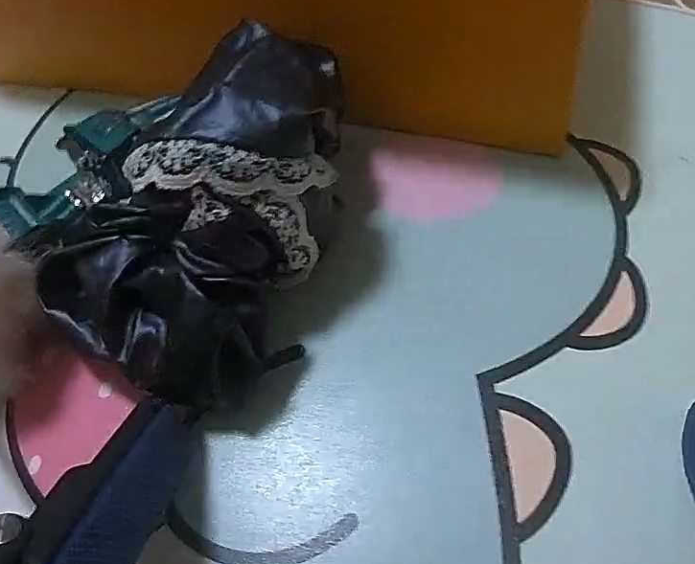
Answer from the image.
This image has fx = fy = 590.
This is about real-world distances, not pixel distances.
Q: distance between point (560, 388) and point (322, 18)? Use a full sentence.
Taking depth into account, point (560, 388) and point (322, 18) are 10.5 cm apart.
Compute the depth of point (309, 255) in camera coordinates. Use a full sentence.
Looking through the camera, point (309, 255) is about 12.0 cm away.
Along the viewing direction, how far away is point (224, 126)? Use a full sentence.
The estimated depth of point (224, 126) from the camera is 11.1 cm.
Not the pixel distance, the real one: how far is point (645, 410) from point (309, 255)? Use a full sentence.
A straight line from point (645, 410) to point (309, 255) would be 7.8 cm long.
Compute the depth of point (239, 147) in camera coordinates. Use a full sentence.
The distance from the camera to point (239, 147) is 11.0 cm.
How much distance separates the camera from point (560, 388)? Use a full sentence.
Seen from the camera, point (560, 388) lies at a depth of 11.8 cm.
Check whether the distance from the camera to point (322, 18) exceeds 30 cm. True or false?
False
